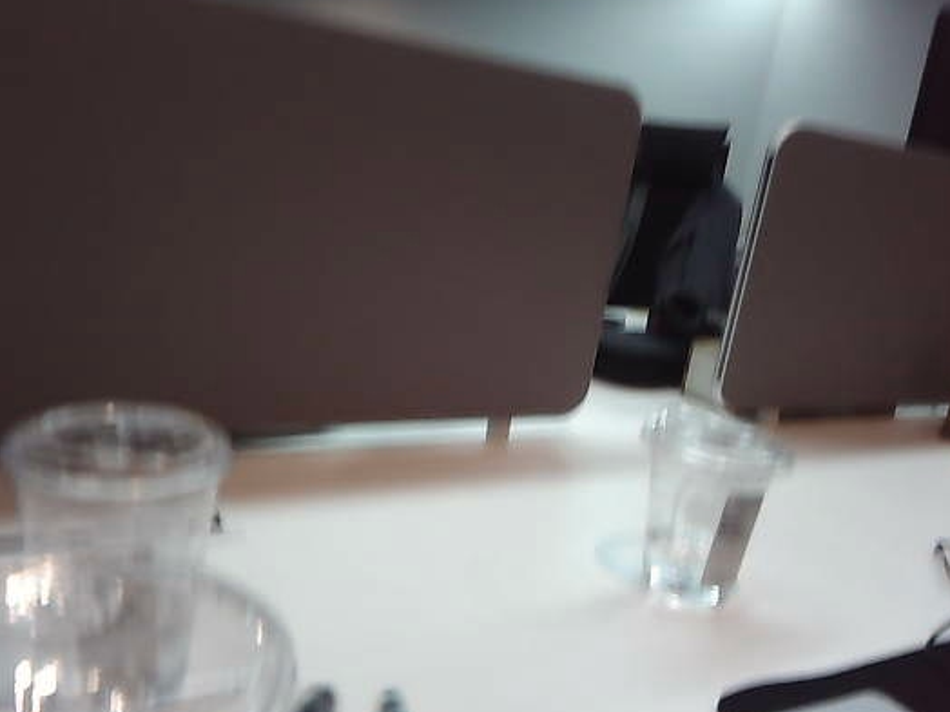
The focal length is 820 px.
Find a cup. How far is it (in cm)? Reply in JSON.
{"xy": [713, 462], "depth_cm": 52.4}
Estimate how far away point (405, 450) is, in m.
0.81
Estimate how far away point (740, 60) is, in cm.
327.6
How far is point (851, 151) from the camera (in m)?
0.94
